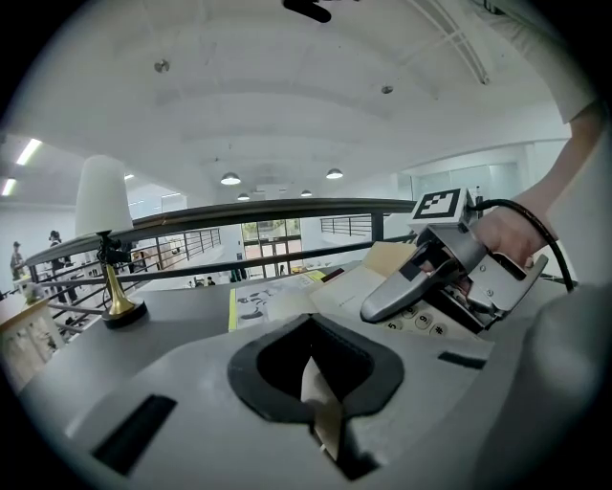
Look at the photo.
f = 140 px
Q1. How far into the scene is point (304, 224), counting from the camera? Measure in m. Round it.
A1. 7.3 meters.

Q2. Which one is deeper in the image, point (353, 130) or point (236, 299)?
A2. Point (353, 130).

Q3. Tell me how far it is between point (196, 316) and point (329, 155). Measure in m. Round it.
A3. 6.0 meters.

